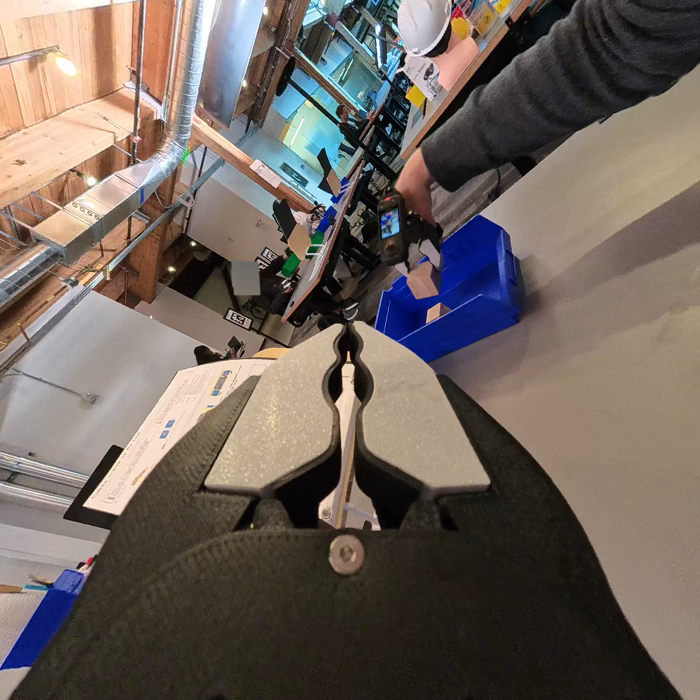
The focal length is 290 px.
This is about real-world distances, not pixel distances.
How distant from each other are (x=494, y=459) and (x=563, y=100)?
0.48 m

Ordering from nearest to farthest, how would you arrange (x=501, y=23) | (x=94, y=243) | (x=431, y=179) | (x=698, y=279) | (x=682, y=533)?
1. (x=682, y=533)
2. (x=698, y=279)
3. (x=431, y=179)
4. (x=501, y=23)
5. (x=94, y=243)

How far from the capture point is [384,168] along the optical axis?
3944 mm

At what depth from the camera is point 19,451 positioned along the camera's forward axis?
313.3 centimetres

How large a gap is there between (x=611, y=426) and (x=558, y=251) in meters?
0.30

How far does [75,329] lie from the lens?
3848mm

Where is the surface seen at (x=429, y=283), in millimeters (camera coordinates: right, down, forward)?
(155, -129, 574)

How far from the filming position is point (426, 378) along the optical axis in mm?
93

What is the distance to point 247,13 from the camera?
3111mm

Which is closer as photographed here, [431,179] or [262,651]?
[262,651]

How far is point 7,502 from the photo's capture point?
2.92 m

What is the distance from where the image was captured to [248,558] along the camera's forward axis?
0.158 ft

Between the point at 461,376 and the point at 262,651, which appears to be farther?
the point at 461,376

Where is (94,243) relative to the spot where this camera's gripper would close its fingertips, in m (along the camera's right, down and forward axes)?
(-2.652, -1.098, 2.911)

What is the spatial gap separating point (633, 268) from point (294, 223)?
2.81m

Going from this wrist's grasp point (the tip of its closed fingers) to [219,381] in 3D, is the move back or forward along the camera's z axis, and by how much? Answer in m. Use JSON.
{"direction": "forward", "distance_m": 0.407}

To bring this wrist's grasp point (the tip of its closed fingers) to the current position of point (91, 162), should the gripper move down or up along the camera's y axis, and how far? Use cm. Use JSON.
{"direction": "up", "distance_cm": 231.9}

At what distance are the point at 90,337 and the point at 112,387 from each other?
29.89 inches

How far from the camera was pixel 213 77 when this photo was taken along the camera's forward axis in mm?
3670

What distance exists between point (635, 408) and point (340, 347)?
0.36m

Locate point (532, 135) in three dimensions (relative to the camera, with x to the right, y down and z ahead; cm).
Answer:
(23.9, -28.1, 38.5)

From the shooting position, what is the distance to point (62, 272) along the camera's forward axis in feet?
11.87

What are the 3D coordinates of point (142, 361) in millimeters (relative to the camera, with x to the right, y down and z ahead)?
(-2924, 167, 4128)

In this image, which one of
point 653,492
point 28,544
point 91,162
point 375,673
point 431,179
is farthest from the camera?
point 91,162

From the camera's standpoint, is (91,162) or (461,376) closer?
(461,376)

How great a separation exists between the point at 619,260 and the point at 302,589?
0.53 metres

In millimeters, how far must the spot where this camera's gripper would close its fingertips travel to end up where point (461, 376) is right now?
440
